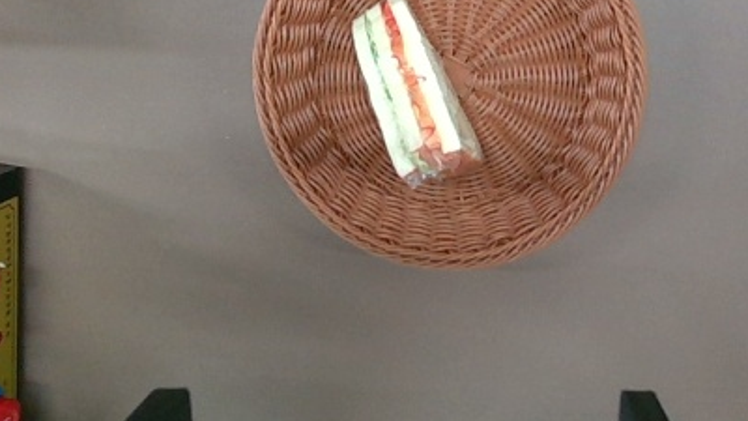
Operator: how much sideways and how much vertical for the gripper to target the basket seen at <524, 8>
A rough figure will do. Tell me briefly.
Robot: Move the gripper 6cm to the right and 11cm up.
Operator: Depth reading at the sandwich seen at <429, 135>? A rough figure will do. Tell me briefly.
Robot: I'd estimate 49cm.
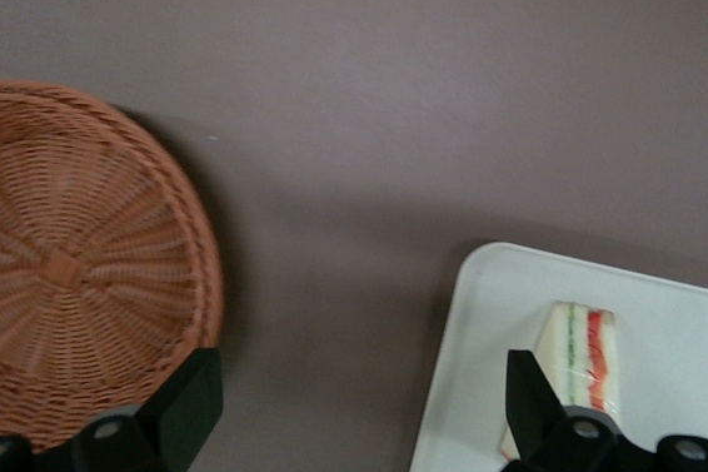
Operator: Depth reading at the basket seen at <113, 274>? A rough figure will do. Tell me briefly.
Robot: I'd estimate 39cm.
